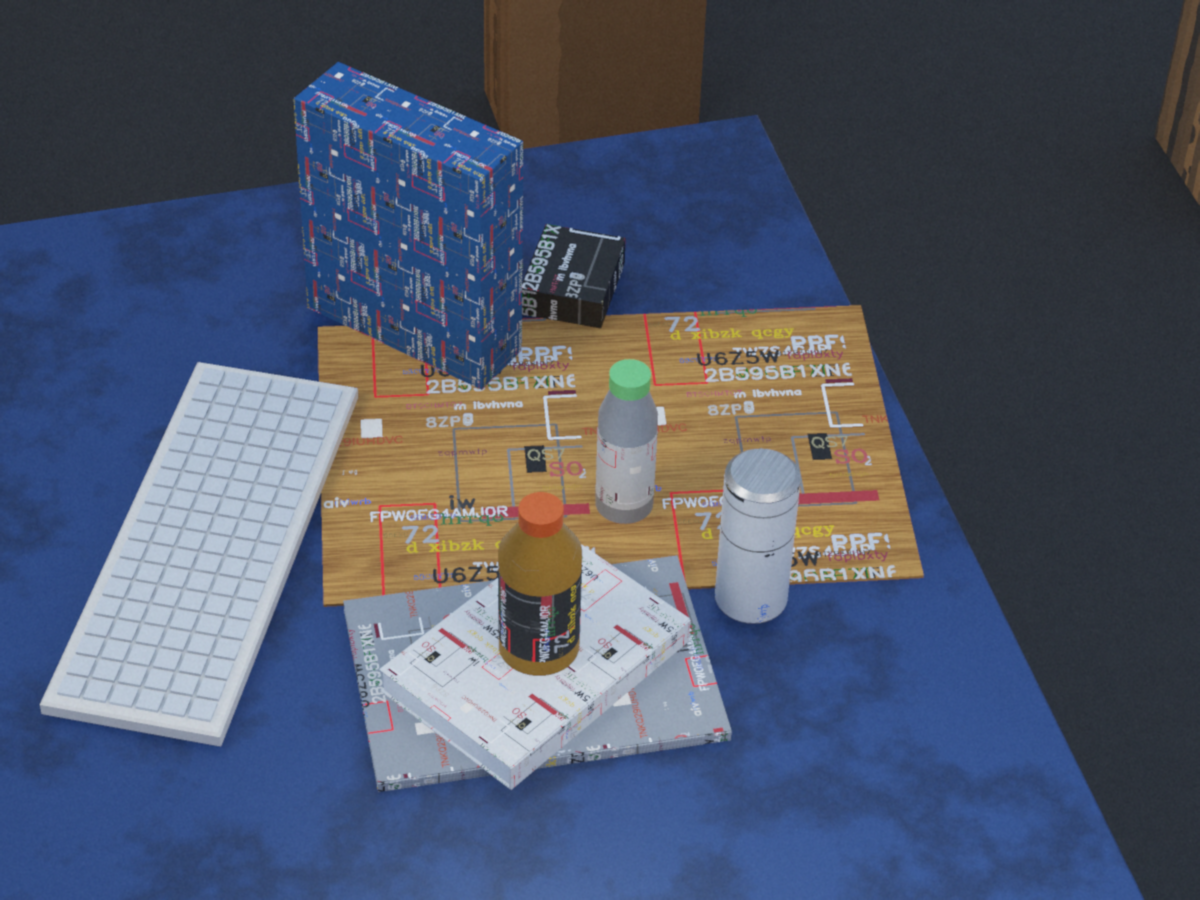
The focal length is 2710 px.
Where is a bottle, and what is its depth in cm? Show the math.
Location: (626, 445)
Edges: (597, 440), (656, 442)
Apparent span = √((656 − 597)² + (442 − 440)²) = 59 px
True span ≈ 4.3 cm
Depth = focal length × true span ÷ apparent span = 2710 × 4.3 ÷ 59 = 197.5 cm
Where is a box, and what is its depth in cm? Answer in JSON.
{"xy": [411, 223], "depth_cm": 206.1}
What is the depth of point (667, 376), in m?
2.154
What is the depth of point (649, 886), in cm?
180.6
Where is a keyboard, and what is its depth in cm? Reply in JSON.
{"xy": [202, 556], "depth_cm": 198.1}
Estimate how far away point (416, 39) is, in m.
3.996
